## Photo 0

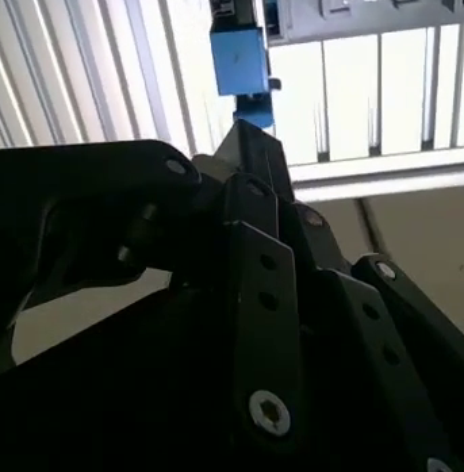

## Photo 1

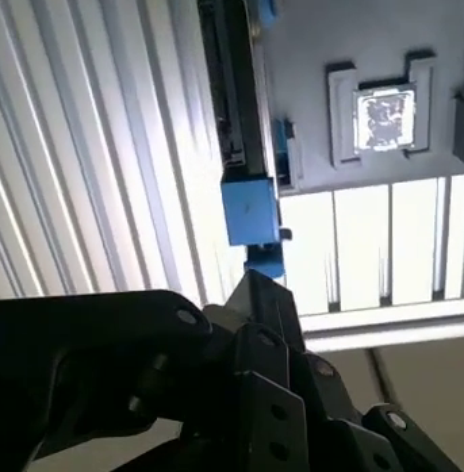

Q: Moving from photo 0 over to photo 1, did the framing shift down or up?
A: up
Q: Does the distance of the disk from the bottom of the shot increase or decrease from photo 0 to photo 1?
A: decrease
